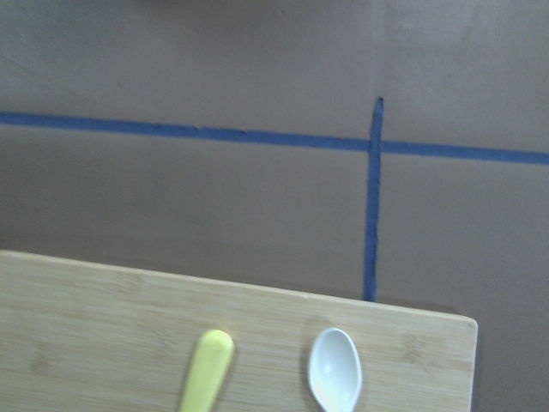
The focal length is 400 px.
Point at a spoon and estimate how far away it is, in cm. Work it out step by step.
Location: (334, 362)
Endpoints: (309, 369), (360, 369)
Apparent span = 360 − 309 = 51 px
True span ≈ 3.4 cm
Distance = focal length × true span / apparent span = 400 × 3.4 / 51 = 26.7 cm
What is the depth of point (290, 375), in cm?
26.5
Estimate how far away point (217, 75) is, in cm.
30.3
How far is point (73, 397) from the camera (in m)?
0.26
